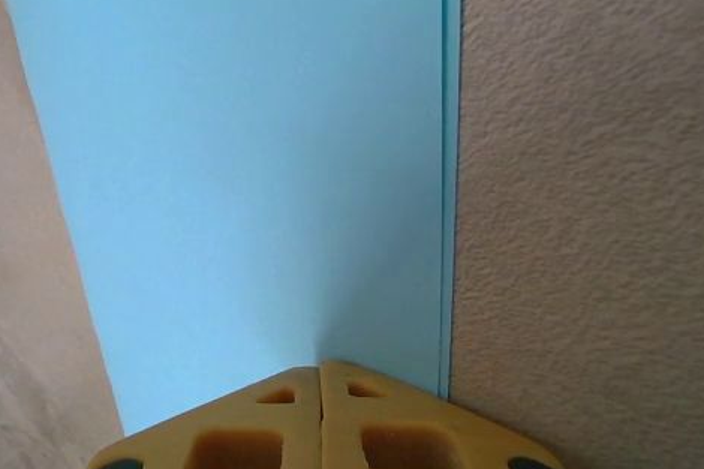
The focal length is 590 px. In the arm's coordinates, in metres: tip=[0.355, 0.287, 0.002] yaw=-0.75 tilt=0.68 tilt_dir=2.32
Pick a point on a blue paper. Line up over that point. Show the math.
Blue paper: at (235, 15)
Going straight down, the gripper lands at: (328, 390)
Gap right in the image ≈ -0.014 m
Gap up in the image ≈ 0.057 m
Image right, in the arm's axes = (cos(yaw), sin(yaw)) = (cos(-0.75), sin(-0.75)) = (0.732, -0.682)
Image up, in the arm's axes = (-sin(yaw), cos(yaw)) = (0.682, 0.732)
Move = gap right × image right + gap up × image up = -0.014 × (0.732, -0.682) + 0.057 × (0.682, 0.732) = (0.029, 0.051) m
New position = tip + move = (0.355, 0.287) + (0.029, 0.051) = (0.384, 0.338) m
Length of the move = √(0.029² + 0.051²) = 0.059 m
Lined up before the move (within 0.02 m)? 0.059 ≥ 0.02, so no
